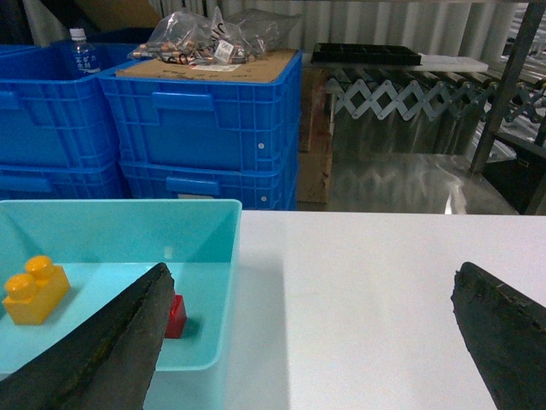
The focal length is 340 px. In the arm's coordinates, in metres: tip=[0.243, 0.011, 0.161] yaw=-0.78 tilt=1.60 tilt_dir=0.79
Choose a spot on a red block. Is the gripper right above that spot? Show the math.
Red block: pixel (177, 317)
Where the gripper would land: below the picture
Offset right in the picture ~ -0.116 m
Offset up in the picture ~ 0.185 m
Picture right, in the arm's axes = (cos(yaw), sin(yaw)) = (cos(-0.78), sin(-0.78)) = (0.711, -0.703)
Picture up, in the arm's axes = (-sin(yaw), cos(yaw)) = (0.703, 0.711)
Move = offset right * picture right + offset up * picture up = -0.116 * (0.711, -0.703) + 0.185 * (0.703, 0.711) = (0.048, 0.213) m
Goal = tip + move = (0.243, 0.011) + (0.048, 0.213) = (0.291, 0.224) m
Distance to move = sqrt(0.048**2 + 0.213**2) = 0.218 m
Lined up (within 0.02 m)? 0.218 >= 0.02, so no
